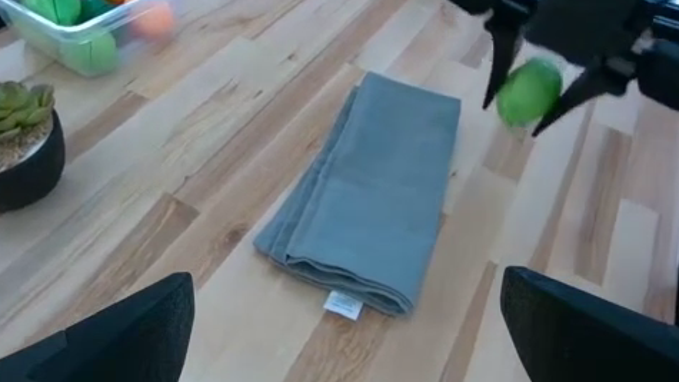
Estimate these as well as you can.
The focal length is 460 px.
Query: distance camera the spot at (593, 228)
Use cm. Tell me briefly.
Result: In camera coordinates, the spot at (593, 228) has a depth of 42.3 centimetres.
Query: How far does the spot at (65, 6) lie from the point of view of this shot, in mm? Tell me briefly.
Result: The range from the camera to the spot at (65, 6) is 438 millimetres.
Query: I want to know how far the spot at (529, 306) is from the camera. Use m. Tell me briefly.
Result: The spot at (529, 306) lies at roughly 0.097 metres from the camera.
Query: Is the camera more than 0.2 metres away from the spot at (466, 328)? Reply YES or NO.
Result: YES
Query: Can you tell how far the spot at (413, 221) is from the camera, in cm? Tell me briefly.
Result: Relative to the camera, the spot at (413, 221) sits at a depth of 38.7 centimetres.
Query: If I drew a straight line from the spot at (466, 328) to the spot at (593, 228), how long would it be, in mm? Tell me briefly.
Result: Measured in 3D, the distance from the spot at (466, 328) to the spot at (593, 228) is 166 millimetres.
